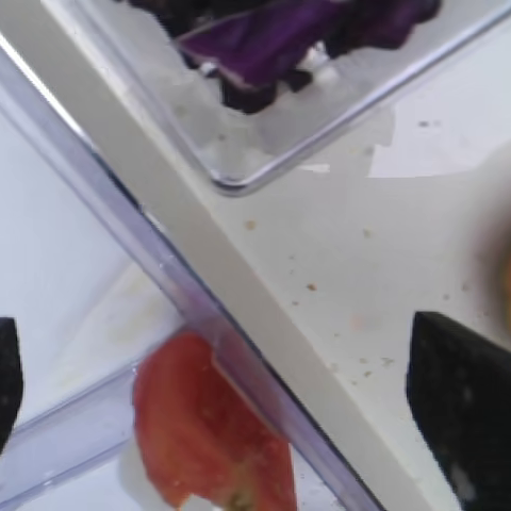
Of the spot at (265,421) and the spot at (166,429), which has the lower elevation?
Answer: the spot at (265,421)
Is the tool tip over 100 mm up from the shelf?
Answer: no
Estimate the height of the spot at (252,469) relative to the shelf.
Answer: 40 mm
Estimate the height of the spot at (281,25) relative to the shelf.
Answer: 19 mm
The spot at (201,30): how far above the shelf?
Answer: 23 mm
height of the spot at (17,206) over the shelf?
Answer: 0 mm
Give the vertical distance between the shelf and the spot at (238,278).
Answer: 0 mm
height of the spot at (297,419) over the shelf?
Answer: 23 mm
